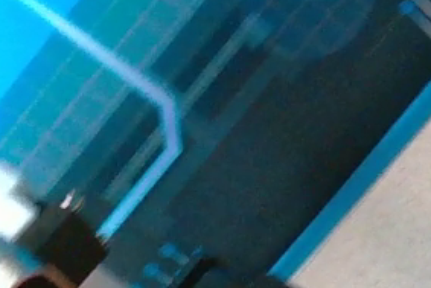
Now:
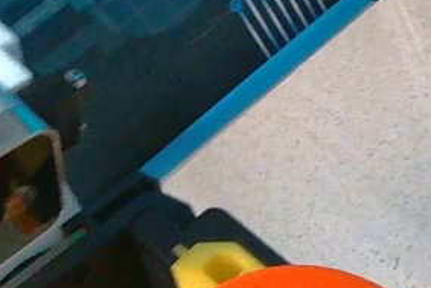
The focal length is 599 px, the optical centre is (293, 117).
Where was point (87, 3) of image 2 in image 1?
[262, 38]
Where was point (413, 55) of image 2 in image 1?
out of view
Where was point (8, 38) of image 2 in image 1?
moved
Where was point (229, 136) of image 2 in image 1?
[422, 143]
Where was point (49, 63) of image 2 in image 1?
[239, 102]
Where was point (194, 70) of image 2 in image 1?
[377, 82]
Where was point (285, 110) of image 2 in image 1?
out of view
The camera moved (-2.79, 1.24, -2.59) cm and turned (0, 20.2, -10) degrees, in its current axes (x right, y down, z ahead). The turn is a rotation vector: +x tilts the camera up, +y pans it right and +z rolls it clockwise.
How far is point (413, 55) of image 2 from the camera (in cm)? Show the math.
In image 1: out of view, so can't triangulate
Estimated depth ≈ 68.8 cm
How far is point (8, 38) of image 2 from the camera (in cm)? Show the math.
In image 1: it moved, so can't triangulate
Estimated depth ≈ 15.8 cm
